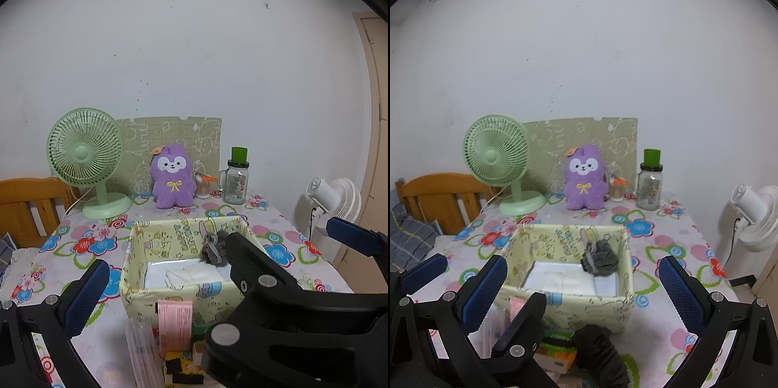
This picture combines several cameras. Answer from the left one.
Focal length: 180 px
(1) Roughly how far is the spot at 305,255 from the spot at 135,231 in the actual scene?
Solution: roughly 382 millimeters
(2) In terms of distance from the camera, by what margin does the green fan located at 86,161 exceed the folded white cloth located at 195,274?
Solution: roughly 120 millimeters
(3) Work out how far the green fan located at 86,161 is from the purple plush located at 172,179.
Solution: roughly 266 millimeters
